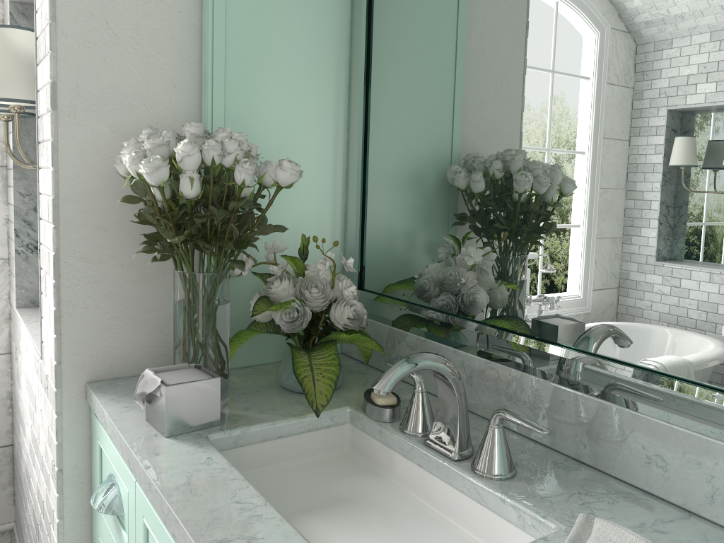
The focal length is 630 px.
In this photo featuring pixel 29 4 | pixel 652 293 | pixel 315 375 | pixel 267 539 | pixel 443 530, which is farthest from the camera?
pixel 29 4

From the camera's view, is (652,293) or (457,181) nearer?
(652,293)

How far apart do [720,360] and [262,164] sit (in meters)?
1.07

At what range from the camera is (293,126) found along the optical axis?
68.7 inches

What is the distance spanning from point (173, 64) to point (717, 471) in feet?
4.79

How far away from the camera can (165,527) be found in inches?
40.9

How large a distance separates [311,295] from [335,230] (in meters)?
0.41

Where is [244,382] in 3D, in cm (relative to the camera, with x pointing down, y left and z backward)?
(35, 30, -160)

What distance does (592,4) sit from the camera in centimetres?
116

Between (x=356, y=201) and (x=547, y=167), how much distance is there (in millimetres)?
679

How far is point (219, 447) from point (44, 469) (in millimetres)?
766

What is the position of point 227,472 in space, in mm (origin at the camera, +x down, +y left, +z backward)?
(403, 238, -1108)

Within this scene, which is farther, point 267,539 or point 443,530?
point 443,530

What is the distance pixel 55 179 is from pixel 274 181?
1.77 feet

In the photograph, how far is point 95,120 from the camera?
4.97 feet

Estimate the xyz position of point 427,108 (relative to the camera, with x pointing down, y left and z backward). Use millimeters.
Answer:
(-340, -163, -1560)

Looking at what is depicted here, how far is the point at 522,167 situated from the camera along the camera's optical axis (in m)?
1.31

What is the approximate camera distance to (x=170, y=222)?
1369 millimetres

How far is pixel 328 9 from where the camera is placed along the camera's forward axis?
1.77m

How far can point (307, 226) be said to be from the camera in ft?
5.91

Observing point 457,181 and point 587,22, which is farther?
point 457,181

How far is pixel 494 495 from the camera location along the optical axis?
1074 millimetres

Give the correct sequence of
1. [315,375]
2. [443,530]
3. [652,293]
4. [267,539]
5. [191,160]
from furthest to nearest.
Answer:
1. [315,375]
2. [191,160]
3. [443,530]
4. [652,293]
5. [267,539]
